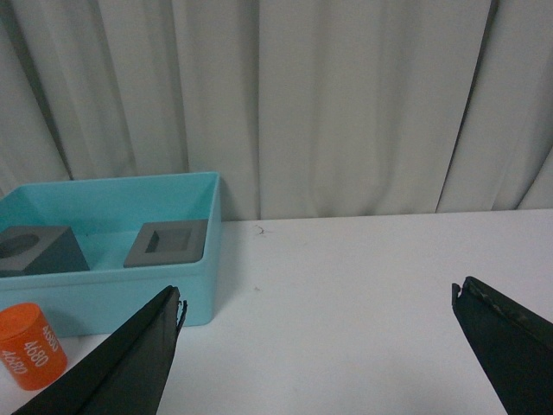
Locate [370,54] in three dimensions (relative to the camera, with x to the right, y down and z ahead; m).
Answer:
(0.129, -0.218, 0.473)

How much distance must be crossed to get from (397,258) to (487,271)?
125 mm

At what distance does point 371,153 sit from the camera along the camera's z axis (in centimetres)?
55.9

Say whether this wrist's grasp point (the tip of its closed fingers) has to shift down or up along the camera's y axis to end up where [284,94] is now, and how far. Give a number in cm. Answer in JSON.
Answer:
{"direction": "up", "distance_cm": 18.8}

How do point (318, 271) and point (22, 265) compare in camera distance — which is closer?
point (22, 265)

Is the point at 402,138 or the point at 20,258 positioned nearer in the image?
the point at 20,258

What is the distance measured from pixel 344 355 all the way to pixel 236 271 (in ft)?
0.648

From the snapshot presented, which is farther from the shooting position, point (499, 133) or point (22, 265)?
point (499, 133)

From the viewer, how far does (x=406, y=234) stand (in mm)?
574

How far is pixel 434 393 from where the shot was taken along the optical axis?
341 mm

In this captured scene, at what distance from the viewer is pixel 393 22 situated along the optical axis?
1.493ft

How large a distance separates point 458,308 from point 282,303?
0.362 m

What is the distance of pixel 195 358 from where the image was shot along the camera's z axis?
1.253 ft

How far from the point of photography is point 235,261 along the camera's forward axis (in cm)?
52.5

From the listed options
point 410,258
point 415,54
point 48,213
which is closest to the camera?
point 415,54

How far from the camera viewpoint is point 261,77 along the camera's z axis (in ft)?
1.545

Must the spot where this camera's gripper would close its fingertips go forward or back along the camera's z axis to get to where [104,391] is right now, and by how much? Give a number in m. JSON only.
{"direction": "back", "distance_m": 0.036}

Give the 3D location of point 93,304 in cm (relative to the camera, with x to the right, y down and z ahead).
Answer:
(-20.4, 10.3, 37.9)

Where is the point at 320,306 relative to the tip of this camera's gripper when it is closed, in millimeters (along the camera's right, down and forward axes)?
(47, 100, 343)

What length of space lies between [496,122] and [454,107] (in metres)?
0.075

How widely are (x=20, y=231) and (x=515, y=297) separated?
66.7 cm

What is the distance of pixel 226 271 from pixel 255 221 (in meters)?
0.135

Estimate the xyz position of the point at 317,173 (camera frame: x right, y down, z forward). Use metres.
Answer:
(0.067, -0.064, 0.576)

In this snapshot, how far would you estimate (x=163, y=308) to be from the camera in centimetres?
8.8

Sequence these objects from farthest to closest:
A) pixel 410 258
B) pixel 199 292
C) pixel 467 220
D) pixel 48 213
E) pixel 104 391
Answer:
pixel 467 220 > pixel 48 213 > pixel 410 258 > pixel 199 292 > pixel 104 391

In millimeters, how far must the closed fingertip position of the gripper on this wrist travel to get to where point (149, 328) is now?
43

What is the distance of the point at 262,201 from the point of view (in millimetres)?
603
